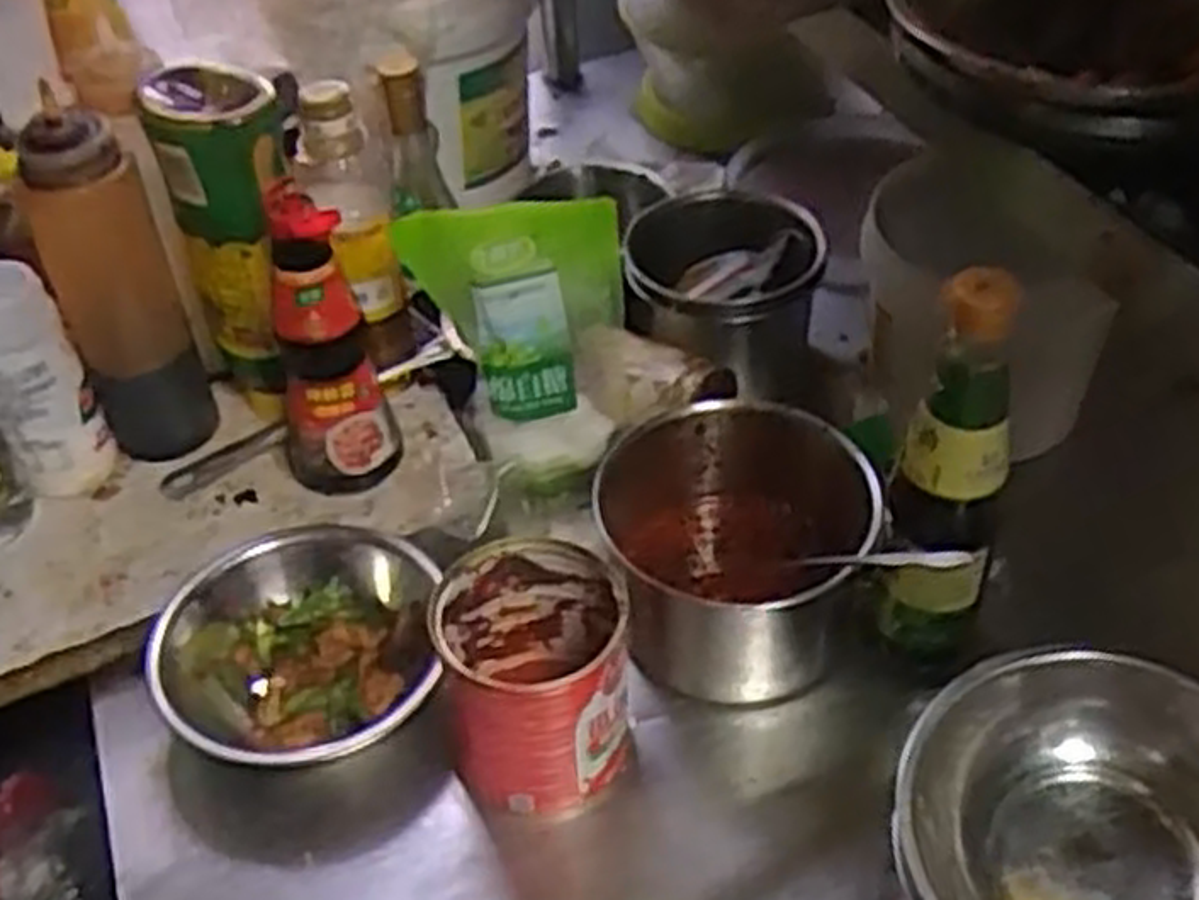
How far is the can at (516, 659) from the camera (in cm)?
69.2
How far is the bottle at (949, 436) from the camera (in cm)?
65.7
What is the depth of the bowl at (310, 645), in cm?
74.5
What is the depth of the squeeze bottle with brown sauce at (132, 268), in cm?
82.4
